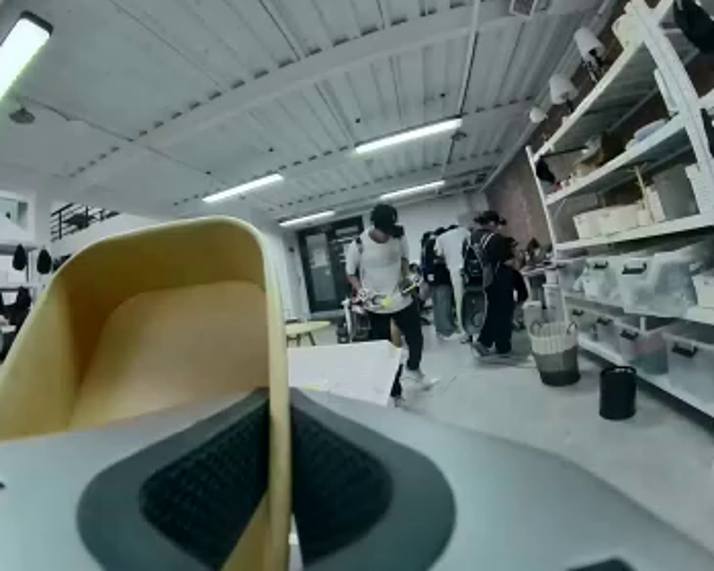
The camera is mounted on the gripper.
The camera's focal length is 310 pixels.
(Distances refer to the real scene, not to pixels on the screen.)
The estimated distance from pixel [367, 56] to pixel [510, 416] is 10 ft.
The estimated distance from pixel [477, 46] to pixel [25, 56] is 12 ft.
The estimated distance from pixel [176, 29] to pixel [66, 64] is 3 ft.
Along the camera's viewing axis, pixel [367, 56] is 7 ft out.
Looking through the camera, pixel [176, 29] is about 5 ft away.
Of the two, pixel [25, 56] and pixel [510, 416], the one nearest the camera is pixel [25, 56].
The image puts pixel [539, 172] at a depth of 9 ft.
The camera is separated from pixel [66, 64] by 4 ft.
